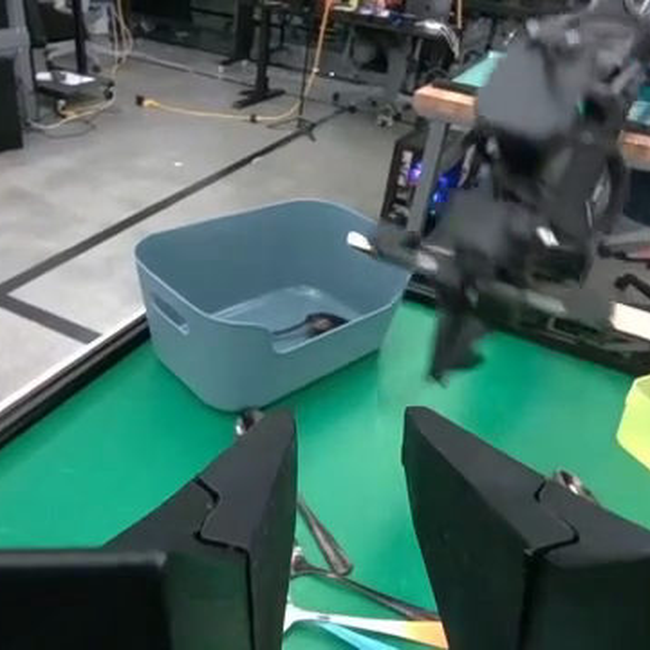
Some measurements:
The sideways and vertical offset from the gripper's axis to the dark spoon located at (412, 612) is 7cm to the right and 27cm down.
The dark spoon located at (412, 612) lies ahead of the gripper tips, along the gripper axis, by 22cm.
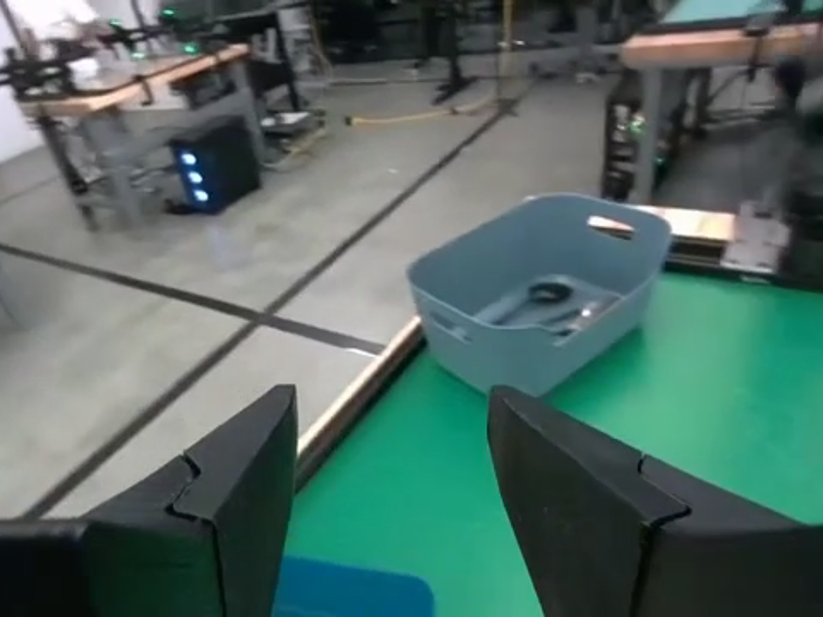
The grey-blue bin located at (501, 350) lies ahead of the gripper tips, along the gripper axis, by 39cm.
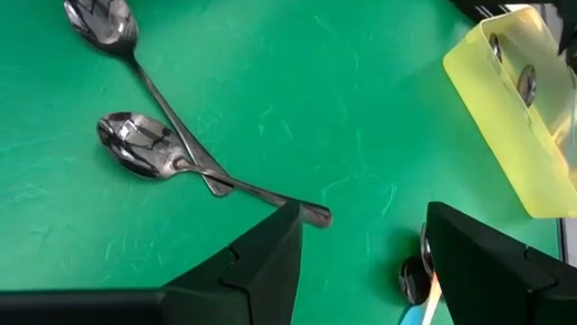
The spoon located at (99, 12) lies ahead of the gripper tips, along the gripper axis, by 14cm.
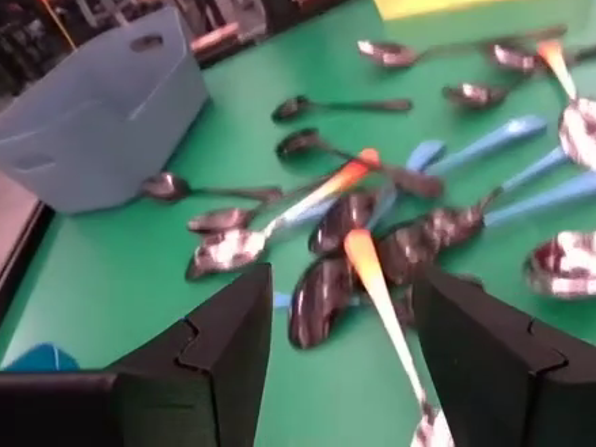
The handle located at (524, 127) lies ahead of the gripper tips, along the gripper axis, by 23cm.
